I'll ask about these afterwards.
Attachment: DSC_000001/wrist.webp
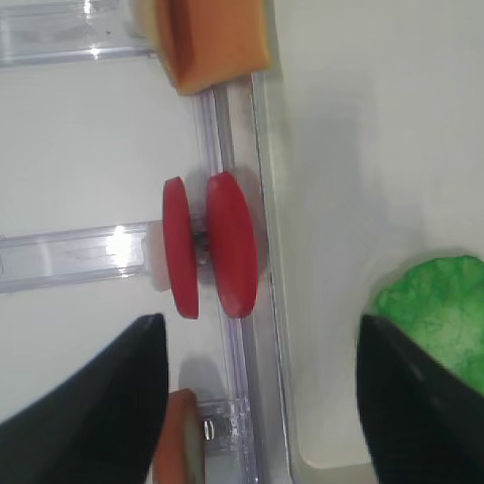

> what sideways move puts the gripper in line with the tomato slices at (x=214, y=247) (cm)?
2.6 cm to the left
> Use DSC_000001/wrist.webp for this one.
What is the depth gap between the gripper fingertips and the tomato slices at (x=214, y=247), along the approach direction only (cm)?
16.0 cm
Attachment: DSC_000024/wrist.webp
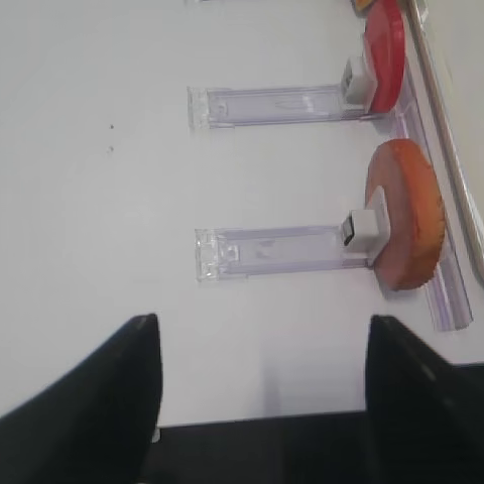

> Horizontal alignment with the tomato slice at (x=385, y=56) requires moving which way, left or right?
right
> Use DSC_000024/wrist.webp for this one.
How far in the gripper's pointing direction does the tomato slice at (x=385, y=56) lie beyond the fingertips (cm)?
26.9 cm
